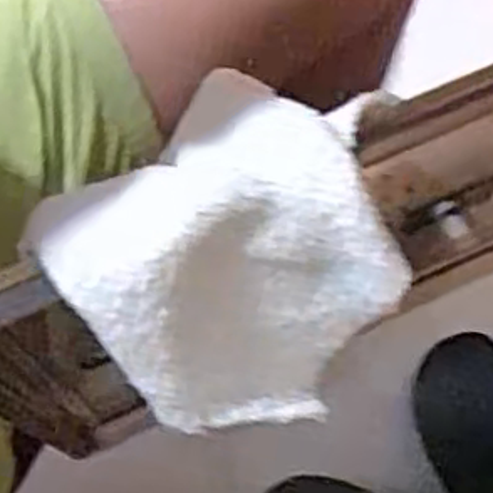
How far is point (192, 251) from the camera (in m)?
0.259
